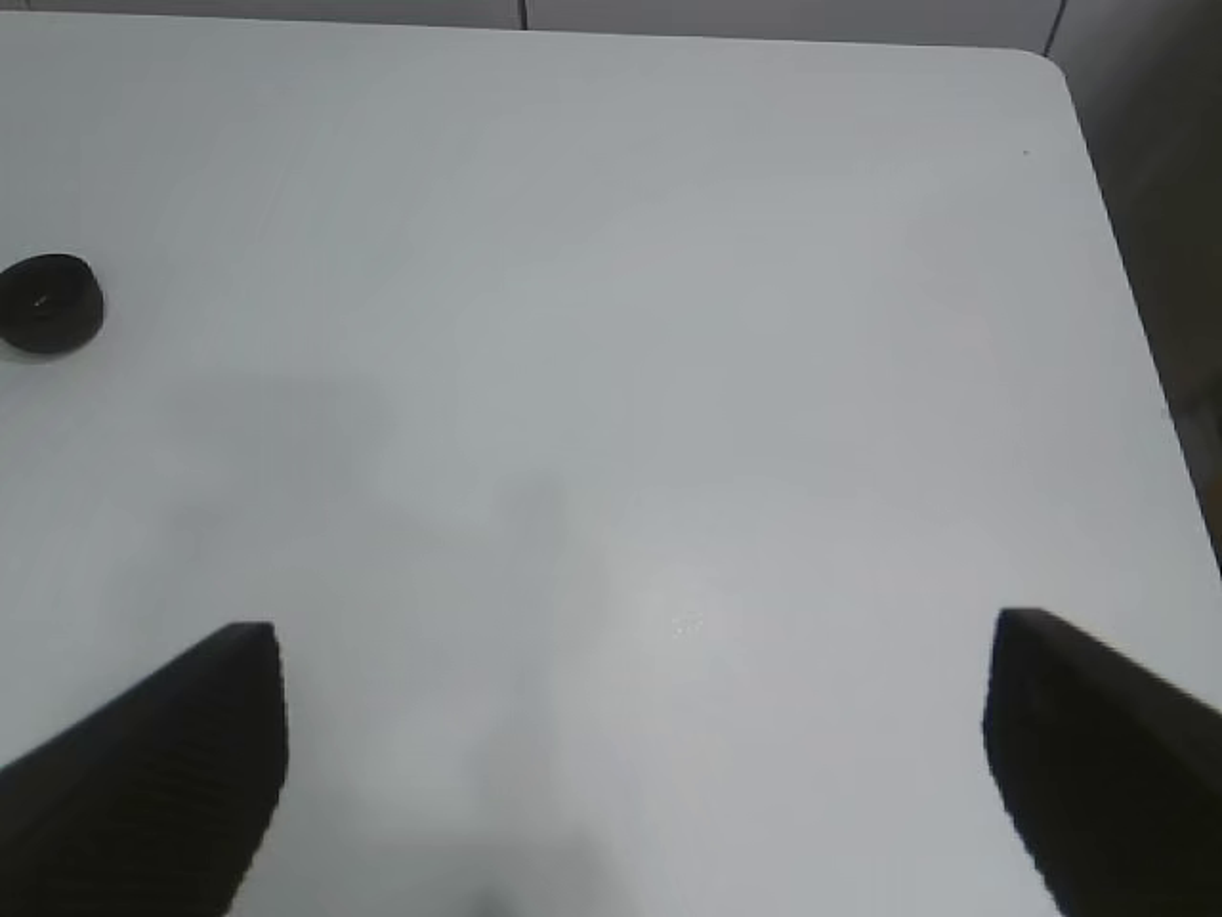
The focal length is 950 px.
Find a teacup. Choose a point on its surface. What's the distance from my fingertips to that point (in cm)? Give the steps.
Where the fingertips would meet: pixel (613, 674), depth ≈ 12.0 cm
Teacup: pixel (48, 306), depth ≈ 50.1 cm
Ahead = object depth - fingertip depth = 50.1 - 12.0 = 38.1 cm
Right of the fingertips ≈ -29.2 cm
Down from the fingertips ≈ -9.3 cm
Straight-line distance = √(ahead² + right² + down²) = √(38.1² + (-29.2)² + (-9.3)²) = 48.9 cm
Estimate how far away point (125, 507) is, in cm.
45.0
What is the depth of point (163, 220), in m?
0.572
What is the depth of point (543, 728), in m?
0.397
